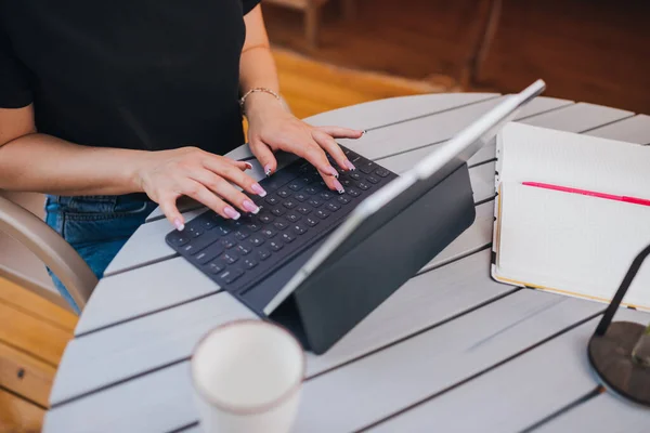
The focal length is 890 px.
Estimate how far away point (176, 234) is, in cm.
93.0
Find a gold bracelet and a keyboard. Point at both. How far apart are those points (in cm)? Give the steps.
Gold bracelet: at (255, 91), depth ≈ 117.9 cm
Keyboard: at (276, 223), depth ≈ 93.9 cm
Difference across the image ≈ 17.9 cm
Depth difference = 117.9 - 93.9 = 24.0 cm
Distance = √(difference across the image² + depth difference²) = √(17.9² + 24.0²) = 29.9 cm
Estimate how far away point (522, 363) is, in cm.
84.3
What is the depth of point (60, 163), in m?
1.027
